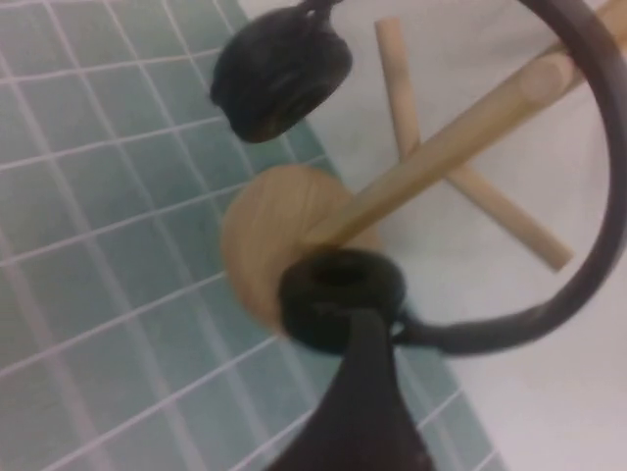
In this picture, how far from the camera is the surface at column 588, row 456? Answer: 14.6 inches
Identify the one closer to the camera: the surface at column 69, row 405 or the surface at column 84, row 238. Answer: the surface at column 69, row 405
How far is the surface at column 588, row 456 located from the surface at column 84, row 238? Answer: 13.2 inches
